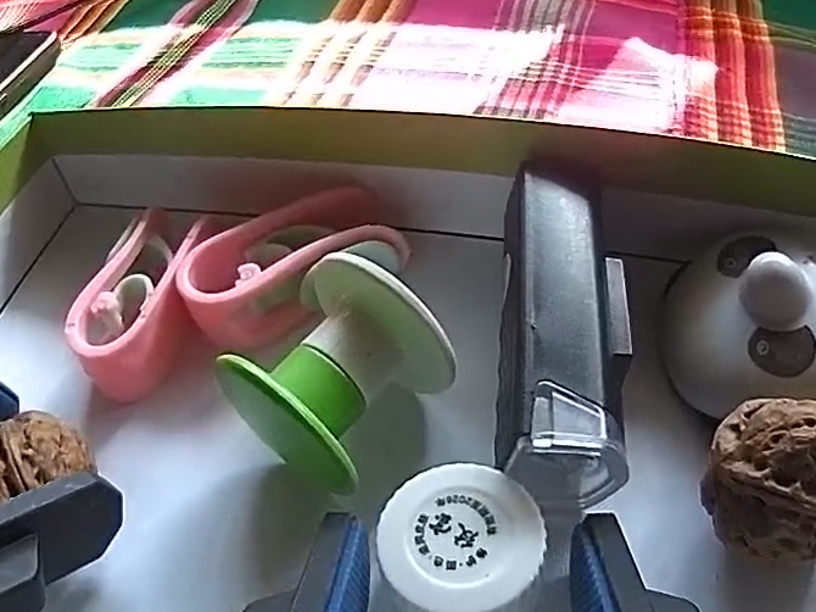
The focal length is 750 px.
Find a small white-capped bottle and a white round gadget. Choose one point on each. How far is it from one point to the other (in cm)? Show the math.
Small white-capped bottle: pixel (464, 546), depth: about 11.2 cm
White round gadget: pixel (765, 322), depth: about 13.1 cm
Offset across the image: about 6.6 cm
Depth offset = 13.1 - 11.2 = 1.9 cm
Distance = sqrt(offset across the image^2 + depth offset^2) = sqrt(6.6^2 + 1.9^2) = 6.9 cm
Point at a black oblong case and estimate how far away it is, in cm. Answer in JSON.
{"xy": [560, 334], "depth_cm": 12.4}
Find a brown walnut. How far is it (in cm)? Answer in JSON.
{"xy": [22, 456], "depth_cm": 12.0}
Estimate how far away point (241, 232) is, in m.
0.160
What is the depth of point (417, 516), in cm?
11.5
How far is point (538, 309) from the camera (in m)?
0.127
